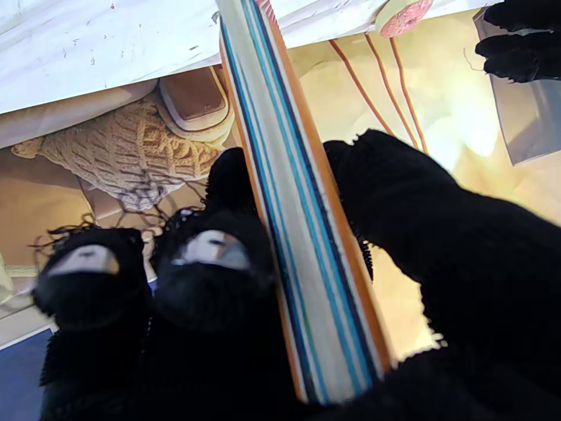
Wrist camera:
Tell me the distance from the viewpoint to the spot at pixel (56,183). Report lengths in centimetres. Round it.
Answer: 45
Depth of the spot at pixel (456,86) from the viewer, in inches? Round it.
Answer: 31
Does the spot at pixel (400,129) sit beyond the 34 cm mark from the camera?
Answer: yes
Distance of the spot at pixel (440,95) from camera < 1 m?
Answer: yes
